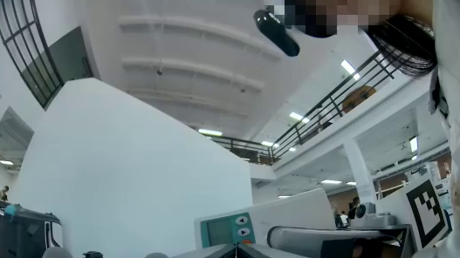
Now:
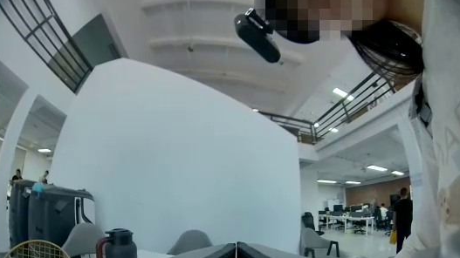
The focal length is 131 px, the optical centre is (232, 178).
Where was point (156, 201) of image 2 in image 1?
[120, 226]
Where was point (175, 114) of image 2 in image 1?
[137, 143]
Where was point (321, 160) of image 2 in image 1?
[278, 179]
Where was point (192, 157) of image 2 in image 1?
[152, 184]
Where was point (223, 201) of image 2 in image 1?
[181, 224]
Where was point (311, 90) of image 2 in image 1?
[270, 114]
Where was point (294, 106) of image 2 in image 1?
[254, 130]
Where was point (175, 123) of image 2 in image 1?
[138, 151]
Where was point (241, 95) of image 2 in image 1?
[206, 118]
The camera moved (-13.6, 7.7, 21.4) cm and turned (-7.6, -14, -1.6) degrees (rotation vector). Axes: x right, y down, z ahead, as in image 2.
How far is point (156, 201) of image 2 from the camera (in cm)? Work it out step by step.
Match in image 1: (120, 226)
Lens distortion: too large to triangulate
Depth ≈ 123.9 cm
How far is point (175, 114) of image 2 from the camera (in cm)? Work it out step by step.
Match in image 1: (137, 143)
Lens distortion: too large to triangulate
Depth ≈ 142.5 cm
